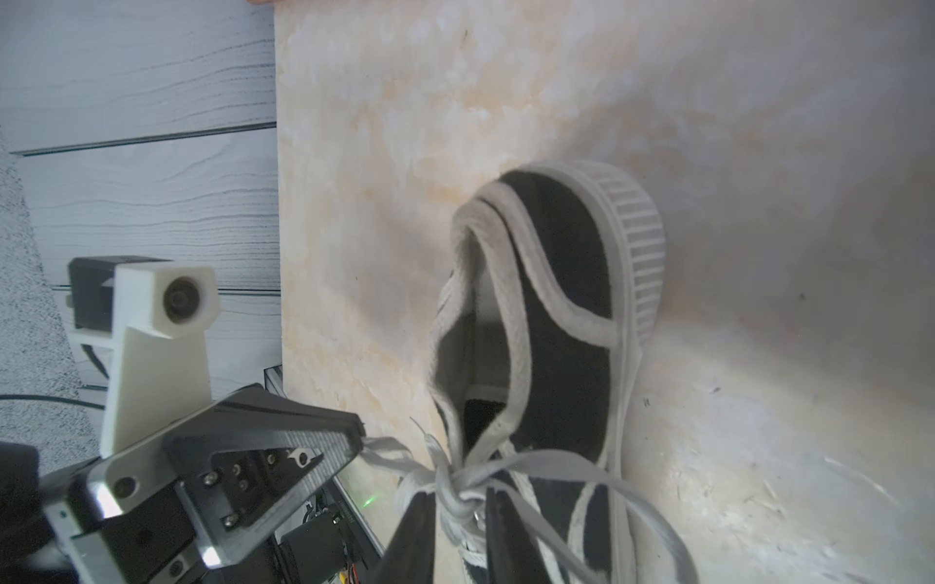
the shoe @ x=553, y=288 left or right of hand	right
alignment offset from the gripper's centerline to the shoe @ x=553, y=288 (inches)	right 1.0 and up 2.0
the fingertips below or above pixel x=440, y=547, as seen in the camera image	above
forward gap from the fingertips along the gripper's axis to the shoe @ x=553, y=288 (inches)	0.9
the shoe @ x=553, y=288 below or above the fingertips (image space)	above
